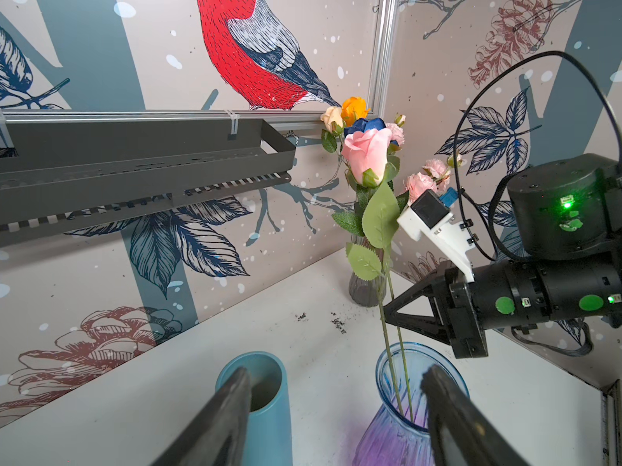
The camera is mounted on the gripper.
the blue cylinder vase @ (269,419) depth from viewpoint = 25.8 centimetres
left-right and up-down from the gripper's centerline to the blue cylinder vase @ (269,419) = 6.4 centimetres to the left, then 18.6 centimetres down
